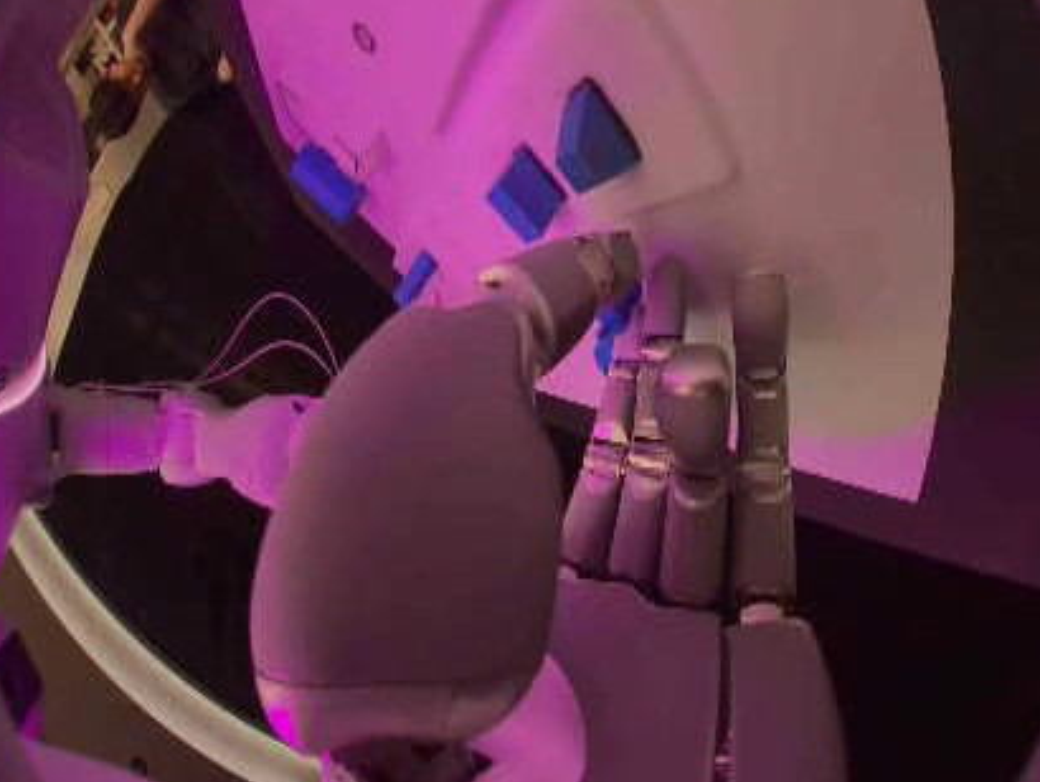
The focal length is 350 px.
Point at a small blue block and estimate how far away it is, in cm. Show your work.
Location: (594, 140)
Edges: (566, 107), (613, 176)
Size in pixels = √((613 − 566)² + (176 − 107)²) = 83 px
Physical size ≈ 1.8 cm
Distance from the camera = focal length × physical size / size in pixels = 350 × 1.8 / 83 = 7.6 cm
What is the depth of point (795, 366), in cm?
11.1
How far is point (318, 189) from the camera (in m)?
0.223
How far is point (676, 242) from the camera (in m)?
0.106
